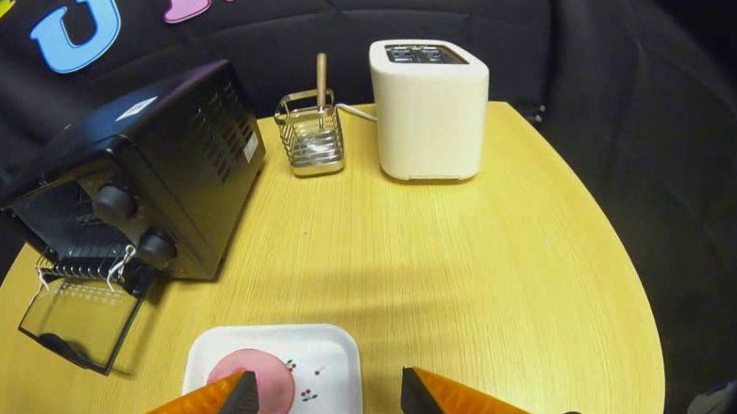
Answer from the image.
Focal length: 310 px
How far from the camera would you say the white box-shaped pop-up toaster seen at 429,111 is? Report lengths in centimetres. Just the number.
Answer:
30.2
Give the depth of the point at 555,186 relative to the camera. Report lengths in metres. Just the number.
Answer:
0.354
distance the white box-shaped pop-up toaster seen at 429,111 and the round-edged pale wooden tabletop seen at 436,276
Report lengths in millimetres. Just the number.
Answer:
187
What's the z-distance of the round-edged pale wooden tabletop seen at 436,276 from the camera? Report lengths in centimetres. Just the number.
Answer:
27.1
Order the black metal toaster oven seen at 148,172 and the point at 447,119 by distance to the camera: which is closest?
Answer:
black metal toaster oven seen at 148,172
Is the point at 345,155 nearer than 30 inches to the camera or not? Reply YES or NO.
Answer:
YES.
